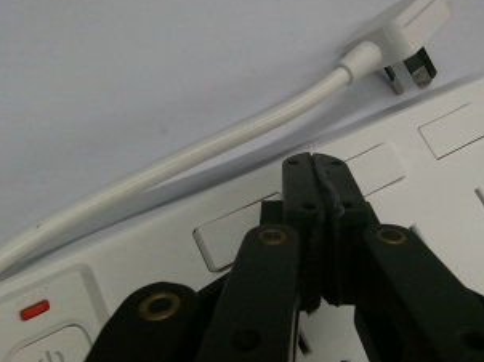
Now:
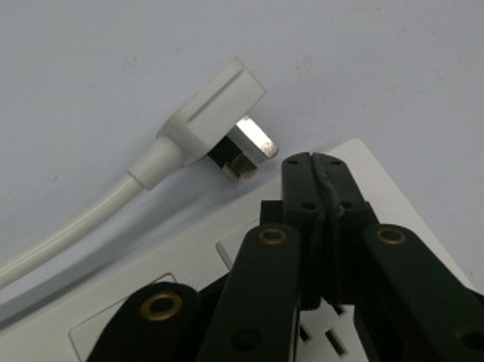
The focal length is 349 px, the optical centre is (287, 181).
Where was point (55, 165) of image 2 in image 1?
[252, 61]
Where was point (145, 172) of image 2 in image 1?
[355, 67]
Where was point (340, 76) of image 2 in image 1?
[478, 21]
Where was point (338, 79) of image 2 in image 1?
[477, 24]
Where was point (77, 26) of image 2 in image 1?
out of view
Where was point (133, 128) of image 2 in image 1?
[312, 40]
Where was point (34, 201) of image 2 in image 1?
[238, 87]
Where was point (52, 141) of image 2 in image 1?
[247, 41]
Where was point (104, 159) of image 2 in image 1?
[291, 62]
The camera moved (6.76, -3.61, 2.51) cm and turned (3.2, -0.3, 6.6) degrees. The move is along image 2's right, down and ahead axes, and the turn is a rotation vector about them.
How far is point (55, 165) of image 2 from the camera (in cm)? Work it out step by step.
In image 1: (252, 61)
Lens distortion: small
Corrected for the turn = (252, 61) rotated by (-3.2, 0.3, -6.6) degrees = (242, 87)
Shift in x = 242 - 55 = 187 px
Pixels from centre = 242 - 287 = -45 px
Depth = (focal length * move right - pixels from centre * move ahead) / shift = (349 * 6.76 - (-45) * 2.51) / 187 = (2359.24 - (-112.95)) / 187 = 2472.19 / 187 = 13.2 cm
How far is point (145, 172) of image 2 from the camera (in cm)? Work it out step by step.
In image 1: (355, 67)
Lens distortion: small
Corrected for the turn = (355, 67) rotated by (-3.2, 0.3, -6.6) degrees = (343, 81)
Shift in x = 343 - 145 = 198 px
Pixels from centre = 343 - 287 = 56 px
Depth = (focal length * move right - pixels from centre * move ahead) / shift = (349 * 6.76 - 56 * 2.51) / 198 = (2359.24 - 140.56) / 198 = 2218.68 / 198 = 11.2 cm
